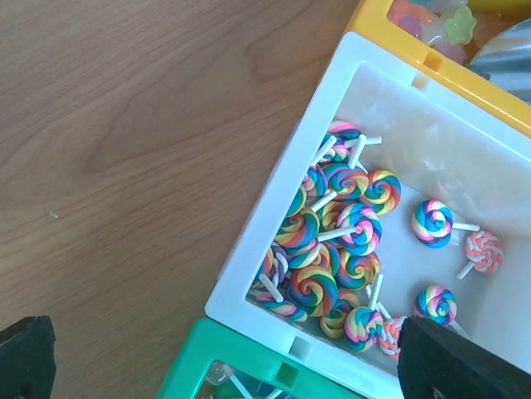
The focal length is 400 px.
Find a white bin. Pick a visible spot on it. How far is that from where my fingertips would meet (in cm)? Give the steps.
Where the fingertips would meet: pixel (227, 342), depth ≈ 9.5 cm
White bin: pixel (450, 154), depth ≈ 17.9 cm
Forward = object depth - fingertip depth = 17.9 - 9.5 = 8.4 cm
Right of the fingertips ≈ 10.1 cm
Down from the fingertips ≈ -5.4 cm
Straight-line distance = √(forward² + right² + down²) = √(8.4² + 10.1² + (-5.4)²) = 14.2 cm
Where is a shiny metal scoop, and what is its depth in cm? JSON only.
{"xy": [519, 57], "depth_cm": 20.6}
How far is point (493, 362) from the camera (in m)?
0.068
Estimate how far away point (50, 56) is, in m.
0.216
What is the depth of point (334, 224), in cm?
21.5
